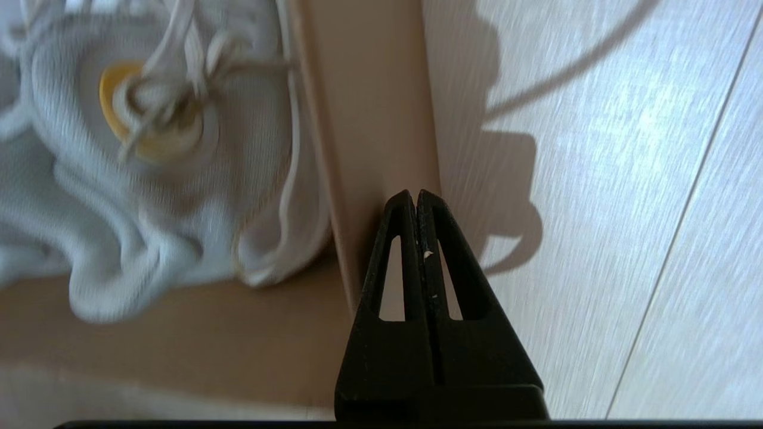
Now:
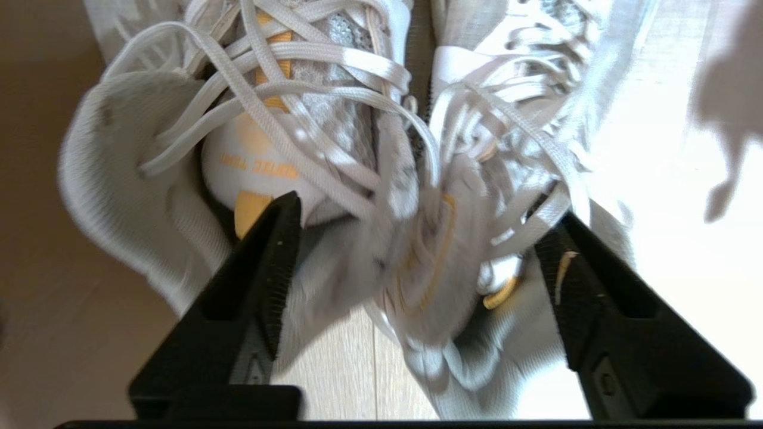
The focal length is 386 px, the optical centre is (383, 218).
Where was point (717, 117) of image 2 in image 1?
out of view
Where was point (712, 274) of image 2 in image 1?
out of view
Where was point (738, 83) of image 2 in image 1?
out of view
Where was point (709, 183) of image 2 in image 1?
out of view
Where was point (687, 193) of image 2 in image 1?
out of view
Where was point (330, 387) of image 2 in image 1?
[587, 260]
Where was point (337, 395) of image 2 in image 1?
[591, 275]
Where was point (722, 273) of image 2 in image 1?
out of view
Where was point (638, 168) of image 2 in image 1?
out of view
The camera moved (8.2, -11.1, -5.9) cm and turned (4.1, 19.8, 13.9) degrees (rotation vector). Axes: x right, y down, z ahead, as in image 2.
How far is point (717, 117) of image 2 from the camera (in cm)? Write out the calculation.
In image 1: out of view, so can't triangulate
Estimated depth ≈ 25.0 cm
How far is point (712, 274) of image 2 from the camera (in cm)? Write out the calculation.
In image 1: out of view, so can't triangulate
Estimated depth ≈ 29.4 cm
